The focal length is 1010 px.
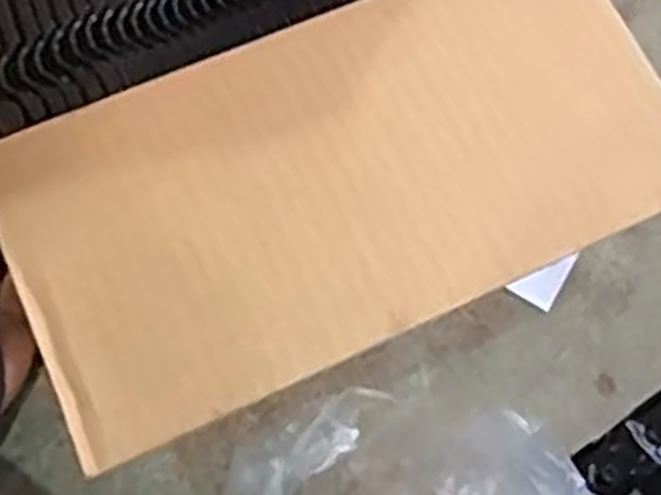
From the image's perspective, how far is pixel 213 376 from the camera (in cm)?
37.3

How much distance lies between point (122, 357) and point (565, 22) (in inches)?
8.49

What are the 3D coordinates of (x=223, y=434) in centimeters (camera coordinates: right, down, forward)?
(-6.3, 11.2, 63.0)

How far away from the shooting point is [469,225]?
0.38 metres

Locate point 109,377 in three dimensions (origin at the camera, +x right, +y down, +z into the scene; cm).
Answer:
(-7.8, 4.6, 37.1)

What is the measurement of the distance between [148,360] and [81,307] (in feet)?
0.10

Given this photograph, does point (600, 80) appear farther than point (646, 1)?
No

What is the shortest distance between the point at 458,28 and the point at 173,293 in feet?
0.50

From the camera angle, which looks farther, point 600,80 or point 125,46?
point 125,46

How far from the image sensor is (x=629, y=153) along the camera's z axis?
0.39m

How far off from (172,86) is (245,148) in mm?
44

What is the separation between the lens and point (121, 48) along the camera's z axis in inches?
19.30

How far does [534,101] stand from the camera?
0.39m

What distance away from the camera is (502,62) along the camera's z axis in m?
0.40

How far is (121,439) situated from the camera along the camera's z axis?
14.45 inches

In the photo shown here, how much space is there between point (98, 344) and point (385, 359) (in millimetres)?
297

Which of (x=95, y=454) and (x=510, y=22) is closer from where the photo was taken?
(x=95, y=454)

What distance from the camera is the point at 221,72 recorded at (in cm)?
40.8

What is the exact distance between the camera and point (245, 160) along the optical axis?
389mm

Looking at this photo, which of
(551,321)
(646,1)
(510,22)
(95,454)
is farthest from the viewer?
(646,1)

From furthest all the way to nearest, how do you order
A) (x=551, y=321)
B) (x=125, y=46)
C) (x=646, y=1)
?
1. (x=646, y=1)
2. (x=551, y=321)
3. (x=125, y=46)

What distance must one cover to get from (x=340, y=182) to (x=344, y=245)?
0.081 feet

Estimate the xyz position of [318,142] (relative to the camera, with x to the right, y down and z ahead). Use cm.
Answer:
(-0.4, -4.1, 39.0)
